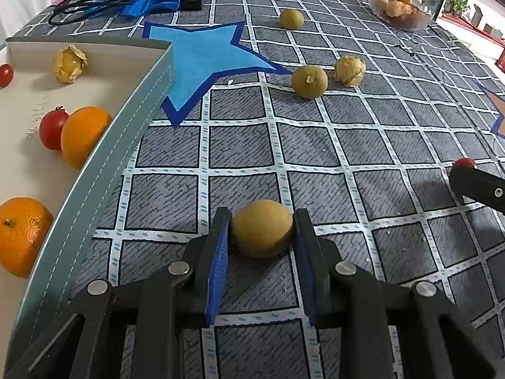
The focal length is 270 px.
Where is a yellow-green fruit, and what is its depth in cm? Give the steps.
Position in the image: (261, 229)
Edges: (231, 228), (292, 228)
Apparent span = 292 - 231 = 61 px
Real span ~ 2.5 cm
Depth = focal length * real span / apparent span = 270 * 2.5 / 61 = 11.1 cm
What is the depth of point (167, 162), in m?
0.148
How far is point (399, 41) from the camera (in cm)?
32.6
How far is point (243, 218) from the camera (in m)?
0.108
